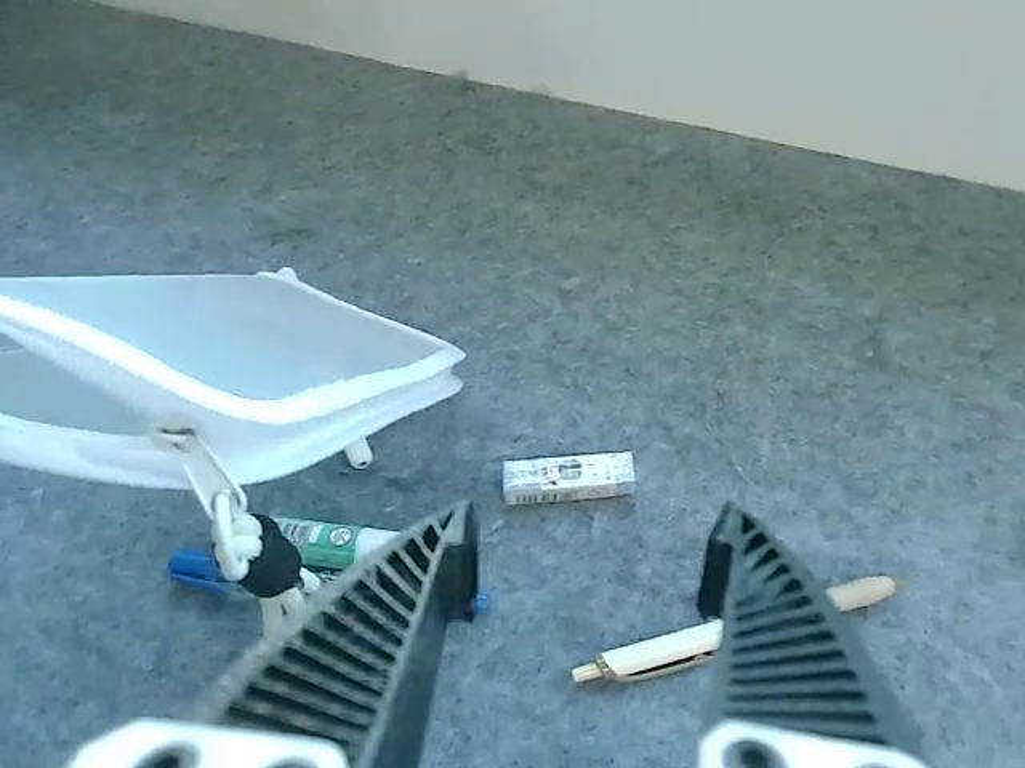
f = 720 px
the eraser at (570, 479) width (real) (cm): 2
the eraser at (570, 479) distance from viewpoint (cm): 33
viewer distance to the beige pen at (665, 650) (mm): 289
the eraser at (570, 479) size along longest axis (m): 0.06
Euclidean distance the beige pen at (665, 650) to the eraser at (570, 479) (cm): 8
